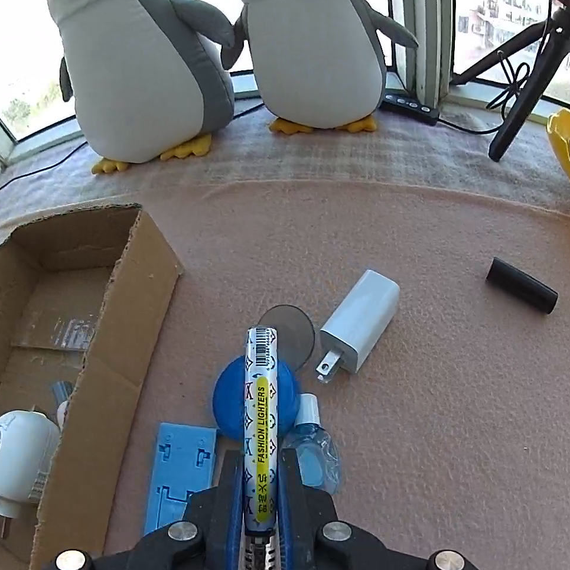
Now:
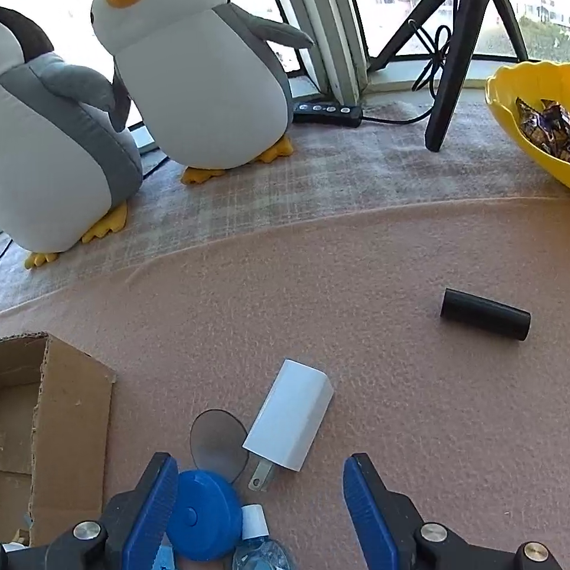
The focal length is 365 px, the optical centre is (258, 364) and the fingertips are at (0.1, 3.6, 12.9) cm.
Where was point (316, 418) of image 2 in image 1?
[382, 326]
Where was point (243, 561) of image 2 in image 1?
[294, 445]
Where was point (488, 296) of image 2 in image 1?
[526, 272]
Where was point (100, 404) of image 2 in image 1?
[165, 288]
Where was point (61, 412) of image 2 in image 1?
[135, 277]
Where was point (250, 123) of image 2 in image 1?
[350, 94]
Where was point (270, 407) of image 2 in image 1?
[351, 302]
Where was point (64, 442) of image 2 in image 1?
[132, 304]
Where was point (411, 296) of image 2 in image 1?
[464, 259]
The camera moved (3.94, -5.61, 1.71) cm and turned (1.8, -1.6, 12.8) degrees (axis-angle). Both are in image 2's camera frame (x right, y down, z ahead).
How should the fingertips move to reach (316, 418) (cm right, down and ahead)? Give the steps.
In image 1: (382, 326)
Lens distortion: small
Corrected for the turn = (382, 326) rotated by (-1.8, 1.6, -12.8) degrees = (383, 309)
Shift in y = 309 - 418 = -109 px
Pixels from centre = 309 - 364 = -55 px
Depth = (focal length × move down - pixels from centre × move ahead) / shift = (365 × (-5.61) - (-55) × 1.71) / (-109) = (-2047.65 - (-94.05)) / (-109) = -1953.6 / (-109) = 17.9 cm
Right of the camera = (x - centre x) × depth / focal length = (316 - 258) × 17.9 / 365 = 2.8 cm
Down from the camera = (y - centre y) × depth / focal length = (418 - 364) × 17.9 / 365 = 2.6 cm
Offset = (right, down, depth) - fingertips = (2.8, 2.6, 17.9) - (0.1, 3.6, 12.9) = (2.7, -1.0, 5.0) cm
Between the fingers? no
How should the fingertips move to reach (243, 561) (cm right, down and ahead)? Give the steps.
In image 1: (294, 445)
Lens distortion: too large to triangulate
Estimated depth ≈ 16.1 cm
Right of the camera ≈ -0.8 cm
Down from the camera ≈ 9.7 cm
Offset = (right, down, depth) - fingertips = (-0.8, 9.7, 16.1) - (0.1, 3.6, 12.9) = (-0.9, 6.1, 3.2) cm
Between the fingers? no
